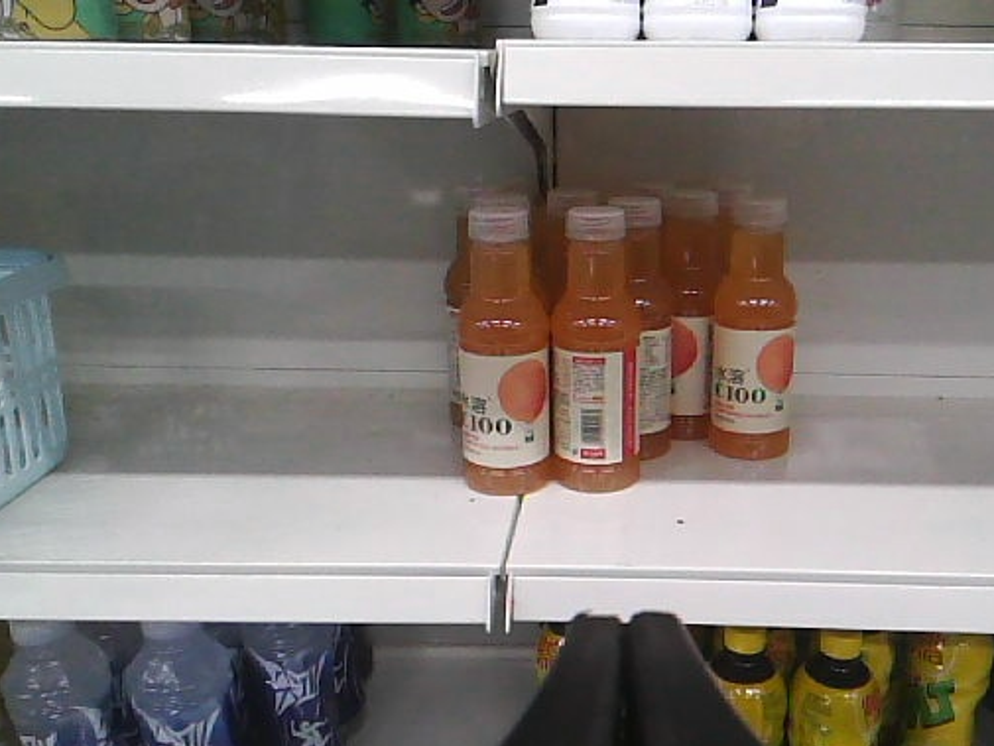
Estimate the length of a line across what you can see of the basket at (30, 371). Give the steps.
True size ≈ 16.4 cm
Endpoints: (30, 250), (30, 485)
Apparent size = 485 − 250 = 235 px
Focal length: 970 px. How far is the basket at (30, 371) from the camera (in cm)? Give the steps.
Depth = focal length × true size / apparent size = 970 × 16.4 / 235 = 67.7 cm
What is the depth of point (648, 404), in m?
0.732
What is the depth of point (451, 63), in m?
0.483
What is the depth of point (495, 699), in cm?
95.8
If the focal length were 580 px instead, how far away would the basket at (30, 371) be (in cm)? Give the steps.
Depth = focal length × true size / apparent size = 580 × 16.4 / 235 = 40.5 cm
